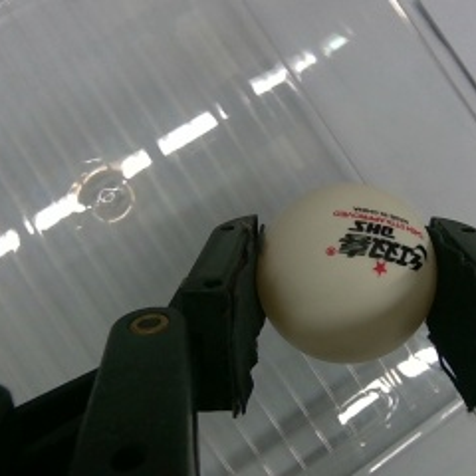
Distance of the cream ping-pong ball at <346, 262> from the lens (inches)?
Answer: 3.4 inches or so.
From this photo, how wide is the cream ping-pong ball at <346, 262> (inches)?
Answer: Just about 1.5 inches.
